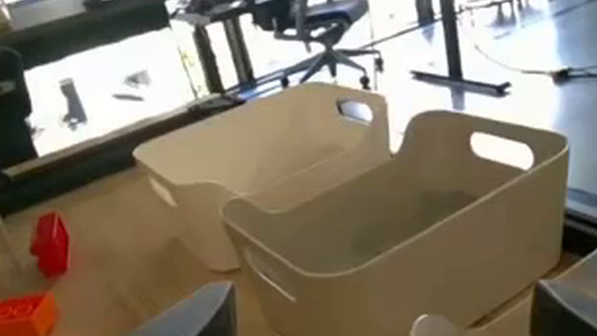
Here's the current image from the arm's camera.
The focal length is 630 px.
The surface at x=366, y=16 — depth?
It's roughly 375.4 centimeters from the lens.
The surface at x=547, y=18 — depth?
It's roughly 403.4 centimeters from the lens.
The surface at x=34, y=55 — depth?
It's roughly 110.3 centimeters from the lens.
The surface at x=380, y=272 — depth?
It's roughly 30.6 centimeters from the lens.
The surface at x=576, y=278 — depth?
It's roughly 29.9 centimeters from the lens.
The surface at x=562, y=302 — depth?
It's roughly 9.2 centimeters from the lens.
